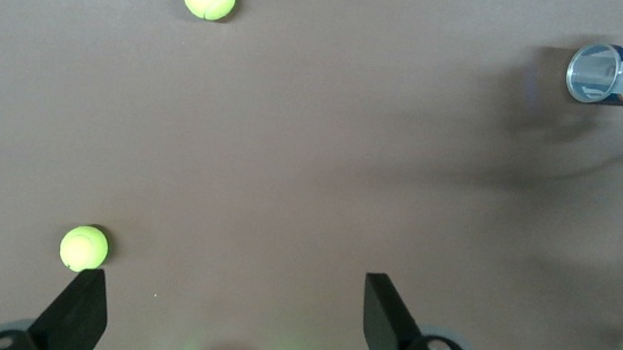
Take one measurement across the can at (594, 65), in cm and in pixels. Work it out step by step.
True size ≈ 7.9 cm
Edges: (594, 44), (594, 102)
Apparent size = 102 − 44 = 58 px
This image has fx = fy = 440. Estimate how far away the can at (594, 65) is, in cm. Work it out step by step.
Depth = focal length × true size / apparent size = 440 × 7.9 / 58 = 59.9 cm
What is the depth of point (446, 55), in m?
0.62
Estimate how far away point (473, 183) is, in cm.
65.5
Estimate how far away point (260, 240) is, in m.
0.69
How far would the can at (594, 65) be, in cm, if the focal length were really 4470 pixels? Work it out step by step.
Depth = focal length × true size / apparent size = 4470 × 7.9 / 58 = 608.8 cm
